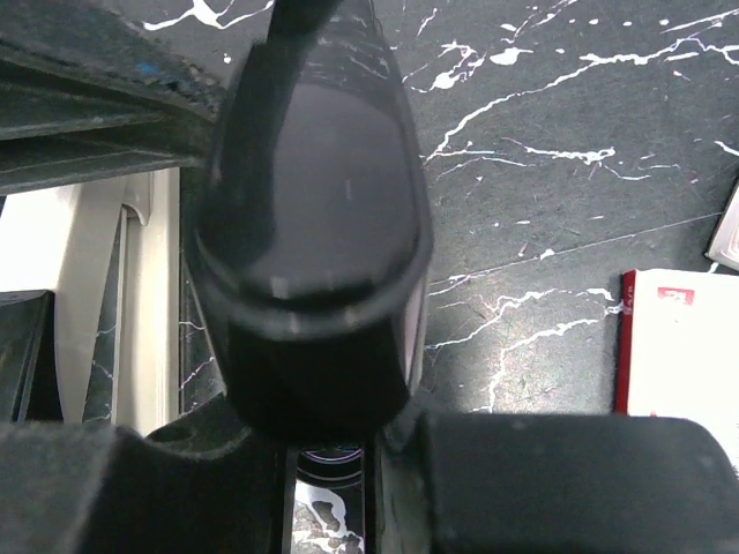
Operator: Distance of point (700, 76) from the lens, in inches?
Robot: 6.4 inches
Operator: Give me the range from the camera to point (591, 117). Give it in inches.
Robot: 6.5 inches
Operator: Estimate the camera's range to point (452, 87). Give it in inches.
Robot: 6.8 inches
